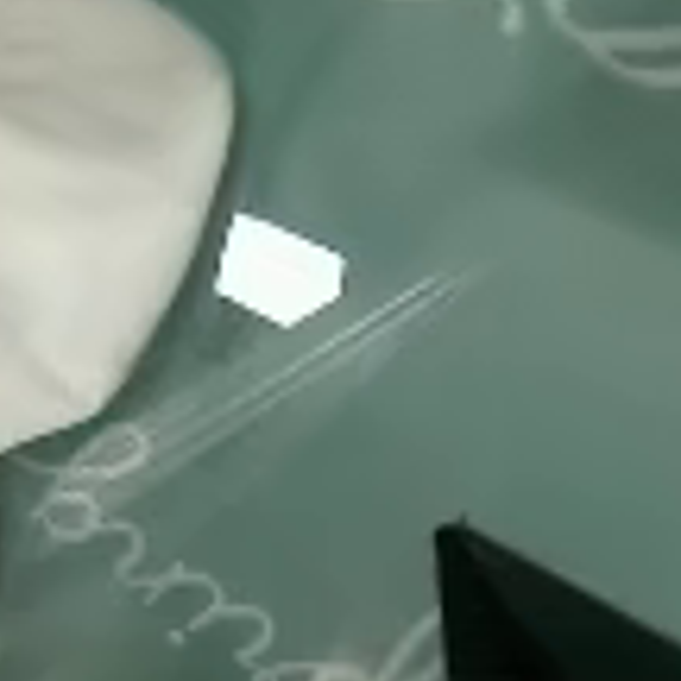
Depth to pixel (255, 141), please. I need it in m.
Roughly 0.21 meters.
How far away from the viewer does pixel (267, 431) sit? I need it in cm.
Roughly 23 centimeters.
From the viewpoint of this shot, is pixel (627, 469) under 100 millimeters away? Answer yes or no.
No.
